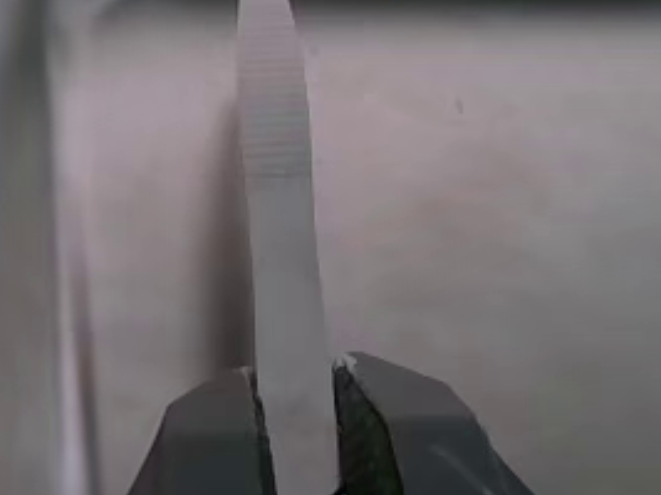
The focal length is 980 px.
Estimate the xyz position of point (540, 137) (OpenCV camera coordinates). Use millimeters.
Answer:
(33, -17, 159)

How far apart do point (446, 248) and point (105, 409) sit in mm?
54

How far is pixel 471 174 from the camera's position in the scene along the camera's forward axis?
0.150 metres

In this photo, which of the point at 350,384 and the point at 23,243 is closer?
the point at 350,384

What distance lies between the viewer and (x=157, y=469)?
0.237 feet

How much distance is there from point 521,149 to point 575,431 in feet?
0.163

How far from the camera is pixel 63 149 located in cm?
13.3

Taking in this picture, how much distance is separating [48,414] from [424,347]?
0.048 metres

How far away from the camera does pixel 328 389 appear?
0.093 meters

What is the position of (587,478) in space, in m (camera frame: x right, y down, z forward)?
(0.031, 0.028, 0.121)

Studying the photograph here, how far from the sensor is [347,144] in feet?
0.481

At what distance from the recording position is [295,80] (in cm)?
12.8

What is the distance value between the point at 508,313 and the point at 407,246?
1.6 centimetres

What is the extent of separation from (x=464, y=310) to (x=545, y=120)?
45 millimetres

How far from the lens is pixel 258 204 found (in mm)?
110

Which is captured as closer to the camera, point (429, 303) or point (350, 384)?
point (350, 384)

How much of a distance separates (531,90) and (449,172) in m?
0.026

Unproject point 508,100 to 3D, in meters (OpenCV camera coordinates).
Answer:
(0.028, -0.023, 0.162)

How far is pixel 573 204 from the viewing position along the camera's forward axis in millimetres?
153

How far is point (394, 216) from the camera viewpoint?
0.140 m
